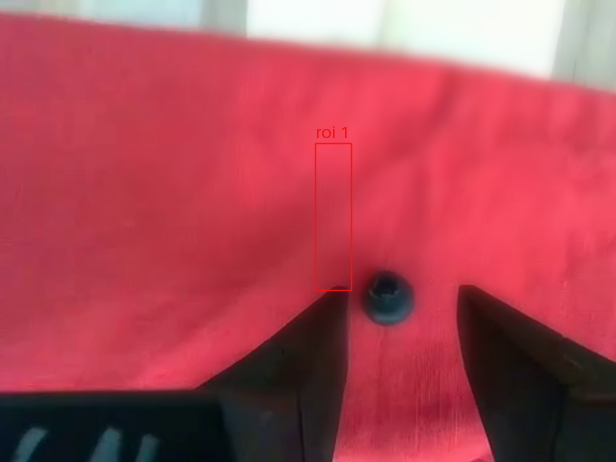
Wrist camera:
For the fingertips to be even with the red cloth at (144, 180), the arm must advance 1.0 cm.
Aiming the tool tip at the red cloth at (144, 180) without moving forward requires 6.9 cm left and 3.0 cm up.
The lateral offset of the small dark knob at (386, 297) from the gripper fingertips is 0.6 cm left.
